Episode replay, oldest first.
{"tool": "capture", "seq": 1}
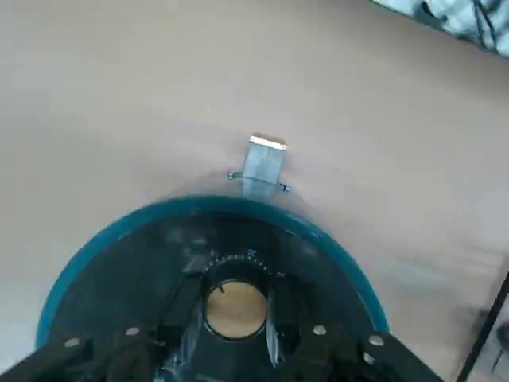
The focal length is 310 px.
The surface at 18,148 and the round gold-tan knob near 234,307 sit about 442 mm from each other.
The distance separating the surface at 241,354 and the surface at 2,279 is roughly 453 mm.
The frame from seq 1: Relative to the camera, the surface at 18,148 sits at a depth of 427 mm.
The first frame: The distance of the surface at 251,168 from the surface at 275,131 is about 147 mm.
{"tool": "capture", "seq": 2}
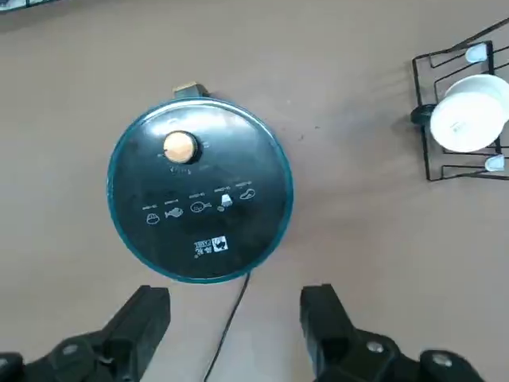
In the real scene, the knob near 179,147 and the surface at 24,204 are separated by 516 mm, point to point.
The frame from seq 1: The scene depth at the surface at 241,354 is 174 mm.
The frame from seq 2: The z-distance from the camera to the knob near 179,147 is 314 mm.
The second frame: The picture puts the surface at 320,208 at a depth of 599 mm.
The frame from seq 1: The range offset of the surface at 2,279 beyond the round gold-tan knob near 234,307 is 293 mm.
